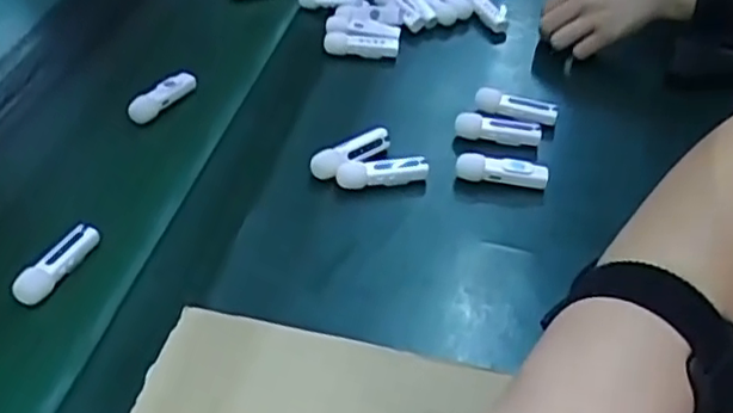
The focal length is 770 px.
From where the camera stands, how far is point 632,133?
0.638 meters

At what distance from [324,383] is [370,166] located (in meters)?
0.191

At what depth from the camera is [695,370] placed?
271mm

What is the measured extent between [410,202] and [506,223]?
0.070 meters

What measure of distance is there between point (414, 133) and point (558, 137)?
114mm

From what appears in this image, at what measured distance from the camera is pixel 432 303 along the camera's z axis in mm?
470

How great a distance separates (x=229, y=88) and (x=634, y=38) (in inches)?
13.34

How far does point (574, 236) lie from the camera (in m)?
0.528

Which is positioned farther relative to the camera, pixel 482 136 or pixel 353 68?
pixel 353 68

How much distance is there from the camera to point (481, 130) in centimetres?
58.5

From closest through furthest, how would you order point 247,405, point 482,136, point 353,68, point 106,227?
point 247,405 → point 106,227 → point 482,136 → point 353,68

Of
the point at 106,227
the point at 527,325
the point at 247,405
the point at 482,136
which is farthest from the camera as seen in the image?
the point at 482,136

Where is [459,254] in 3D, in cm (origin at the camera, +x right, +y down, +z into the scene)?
(6.0, 3.2, 50.1)

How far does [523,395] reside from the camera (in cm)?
27.8

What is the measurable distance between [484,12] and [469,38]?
0.039 meters

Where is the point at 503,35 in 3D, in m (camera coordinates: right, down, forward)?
(0.125, -0.156, 0.701)

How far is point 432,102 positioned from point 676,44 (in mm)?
198

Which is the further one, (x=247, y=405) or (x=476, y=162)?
(x=476, y=162)

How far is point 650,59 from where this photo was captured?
2.074 ft

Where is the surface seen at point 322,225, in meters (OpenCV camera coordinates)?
(-0.029, 0.012, 0.513)

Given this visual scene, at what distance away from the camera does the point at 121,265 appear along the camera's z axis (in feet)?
1.644

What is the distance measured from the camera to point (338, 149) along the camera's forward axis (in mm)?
551
